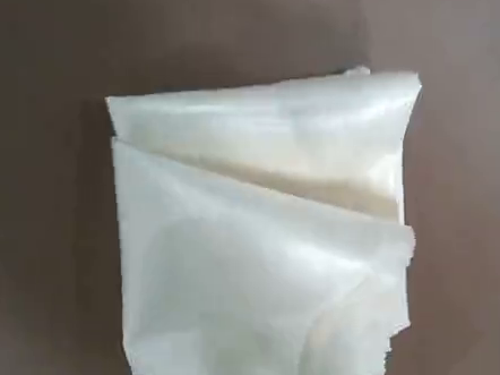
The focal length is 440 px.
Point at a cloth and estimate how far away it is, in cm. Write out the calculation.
Position in the image: (263, 308)
Edge pixels: (122, 302), (406, 283)
Apparent size = √((406 − 122)² + (302 − 283)²) = 285 px
True size ≈ 16.2 cm
Distance = focal length × true size ÷ apparent size = 440 × 16.2 ÷ 285 = 25.0 cm
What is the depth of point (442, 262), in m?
0.410
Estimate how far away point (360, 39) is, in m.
0.294
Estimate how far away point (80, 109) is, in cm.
22.4
